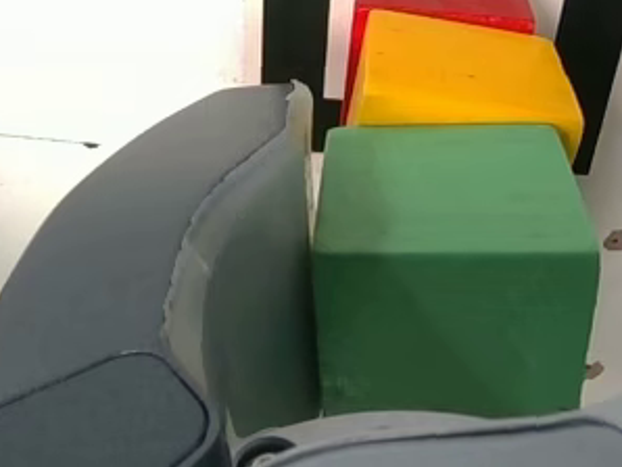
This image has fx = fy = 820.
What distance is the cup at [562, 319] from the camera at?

I don't see any cup in this image.

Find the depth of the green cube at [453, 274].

Roughly 4.6 inches.

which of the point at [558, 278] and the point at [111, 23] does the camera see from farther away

Farther: the point at [111, 23]

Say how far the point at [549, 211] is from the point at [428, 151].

approx 0.9 inches

